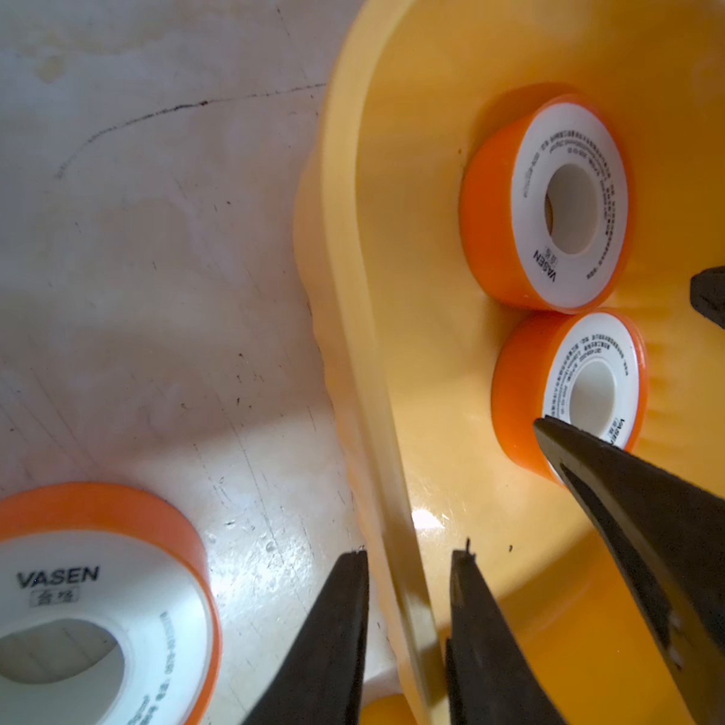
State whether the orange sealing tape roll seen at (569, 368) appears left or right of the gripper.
My answer: right.
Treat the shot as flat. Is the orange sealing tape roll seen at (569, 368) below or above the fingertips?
The orange sealing tape roll seen at (569, 368) appears above the fingertips in the shot.
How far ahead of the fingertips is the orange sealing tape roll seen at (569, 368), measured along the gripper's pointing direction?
Approximately 71 mm.
